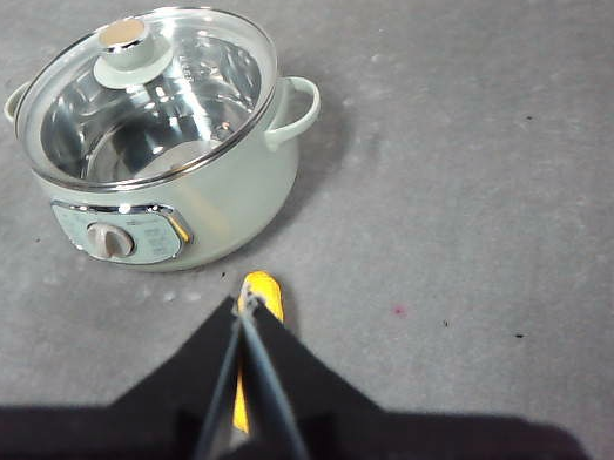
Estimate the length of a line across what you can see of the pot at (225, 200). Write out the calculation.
True span ≈ 21.9 cm
Edges: (117, 19), (236, 248)
Apparent span = √((236 - 117)² + (248 - 19)²) = 258 px
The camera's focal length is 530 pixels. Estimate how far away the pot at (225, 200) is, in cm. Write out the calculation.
Distance = focal length × true span / apparent span = 530 × 21.9 / 258 = 45.0 cm
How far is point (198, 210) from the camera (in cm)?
42.2
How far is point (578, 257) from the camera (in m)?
0.432
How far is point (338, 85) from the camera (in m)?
0.624
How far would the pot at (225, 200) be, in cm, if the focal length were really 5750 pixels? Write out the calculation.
Distance = focal length × true span / apparent span = 5750 × 21.9 / 258 = 488.1 cm
